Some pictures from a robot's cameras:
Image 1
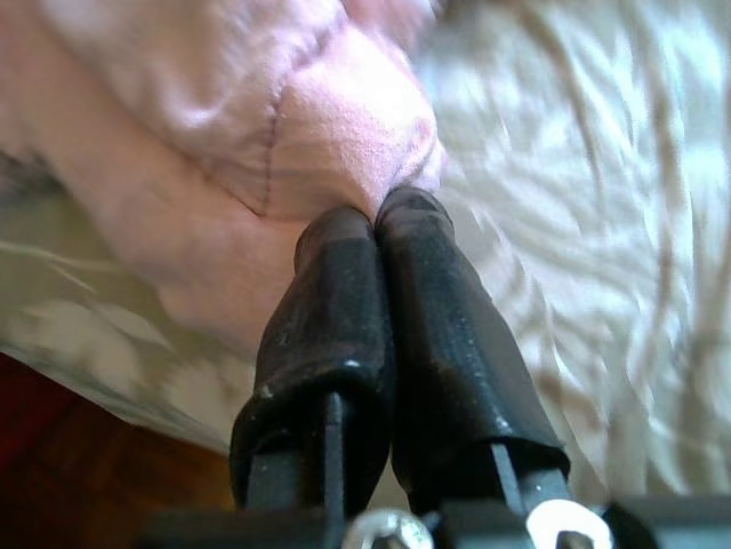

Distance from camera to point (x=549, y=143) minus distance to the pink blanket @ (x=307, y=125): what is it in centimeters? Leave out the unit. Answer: 14.0
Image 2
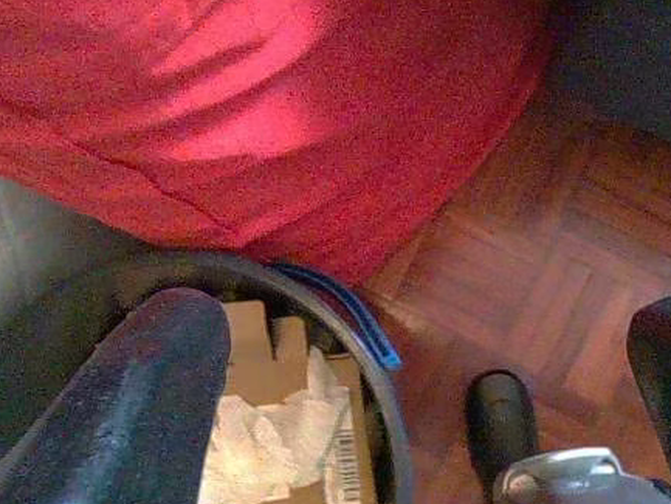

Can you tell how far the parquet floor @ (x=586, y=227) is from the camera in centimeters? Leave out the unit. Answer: 64.3
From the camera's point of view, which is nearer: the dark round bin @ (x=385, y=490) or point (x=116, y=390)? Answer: point (x=116, y=390)
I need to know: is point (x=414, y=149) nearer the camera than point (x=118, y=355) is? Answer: No.
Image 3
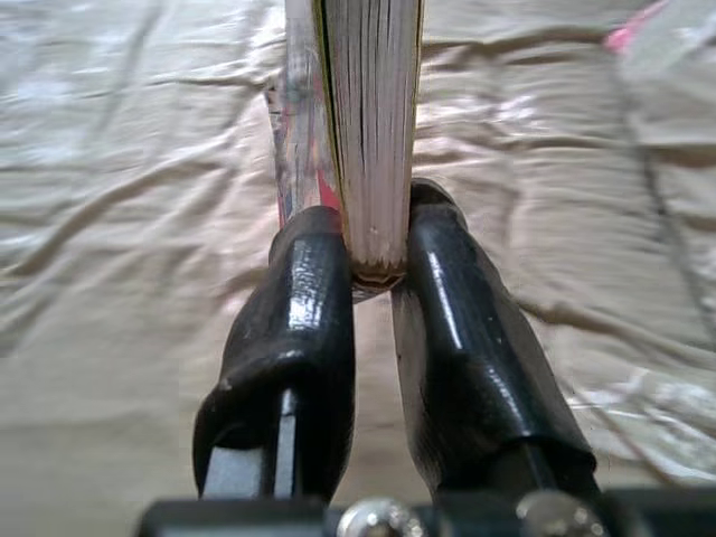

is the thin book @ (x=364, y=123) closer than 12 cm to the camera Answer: Yes.
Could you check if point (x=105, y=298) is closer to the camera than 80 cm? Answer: Yes.
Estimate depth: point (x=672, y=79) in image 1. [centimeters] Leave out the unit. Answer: 24.3
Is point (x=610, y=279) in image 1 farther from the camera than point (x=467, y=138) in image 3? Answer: No.
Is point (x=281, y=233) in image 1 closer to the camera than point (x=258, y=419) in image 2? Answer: Yes.
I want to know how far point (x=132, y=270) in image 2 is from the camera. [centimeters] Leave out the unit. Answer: 42.9
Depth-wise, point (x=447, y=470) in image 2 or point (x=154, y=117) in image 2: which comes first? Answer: point (x=154, y=117) in image 2
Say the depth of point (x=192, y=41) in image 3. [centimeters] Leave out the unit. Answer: 56.7
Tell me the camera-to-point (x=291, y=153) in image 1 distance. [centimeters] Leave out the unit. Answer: 9.7
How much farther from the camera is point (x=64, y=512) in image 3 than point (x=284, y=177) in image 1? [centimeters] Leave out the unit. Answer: 20.4
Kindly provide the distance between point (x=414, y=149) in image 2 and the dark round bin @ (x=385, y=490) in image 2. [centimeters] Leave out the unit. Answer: 25.9
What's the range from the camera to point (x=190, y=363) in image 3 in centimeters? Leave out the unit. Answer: 35.4
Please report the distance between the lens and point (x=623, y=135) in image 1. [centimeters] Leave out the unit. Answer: 23.3
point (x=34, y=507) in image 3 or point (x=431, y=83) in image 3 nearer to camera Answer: point (x=34, y=507) in image 3
